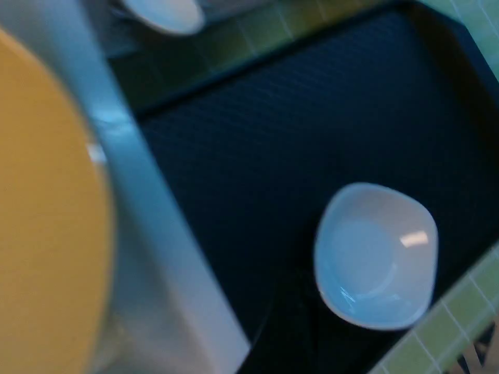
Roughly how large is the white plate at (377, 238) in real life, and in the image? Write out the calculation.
Physical size: about 13.2 cm
Edges: (366, 327), (384, 187)
Apparent size = sqrt((384 - 366)^2 + (327 - 187)^2) = 141 px
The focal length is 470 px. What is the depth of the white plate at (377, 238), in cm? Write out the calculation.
Depth = focal length * physical size / apparent size = 470 * 13.2 / 141 = 44.0 cm
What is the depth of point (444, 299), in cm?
47.0
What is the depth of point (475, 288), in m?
0.489
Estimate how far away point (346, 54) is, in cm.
50.1
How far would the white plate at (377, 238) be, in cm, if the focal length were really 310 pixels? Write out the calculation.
Depth = focal length * physical size / apparent size = 310 * 13.2 / 141 = 29.0 cm
